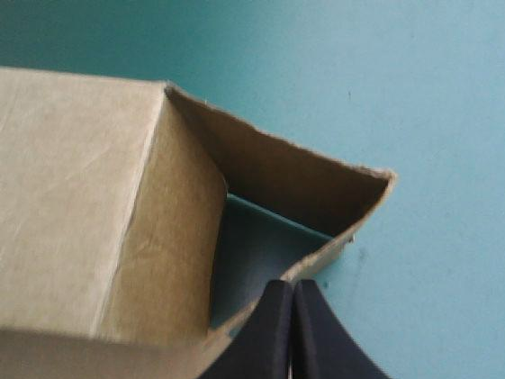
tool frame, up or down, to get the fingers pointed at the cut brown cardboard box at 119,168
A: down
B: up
B
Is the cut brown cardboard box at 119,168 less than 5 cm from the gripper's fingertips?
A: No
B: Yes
A
